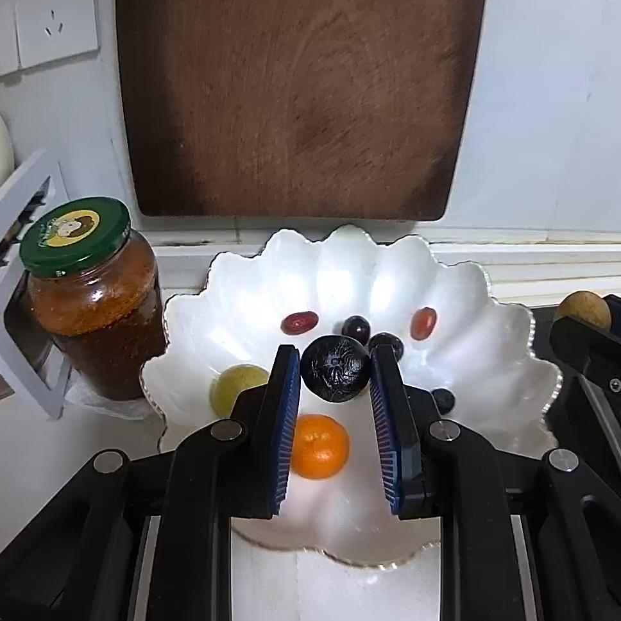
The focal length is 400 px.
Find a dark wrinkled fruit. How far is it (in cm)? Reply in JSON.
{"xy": [334, 369], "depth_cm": 11.5}
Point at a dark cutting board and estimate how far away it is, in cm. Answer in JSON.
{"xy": [301, 25], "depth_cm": 23.8}
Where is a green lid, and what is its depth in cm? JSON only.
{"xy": [77, 238], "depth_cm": 20.9}
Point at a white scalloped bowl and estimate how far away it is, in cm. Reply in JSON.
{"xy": [467, 282], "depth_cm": 33.2}
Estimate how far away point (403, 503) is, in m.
0.07
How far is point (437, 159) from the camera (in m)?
0.30
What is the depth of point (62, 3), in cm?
21.2
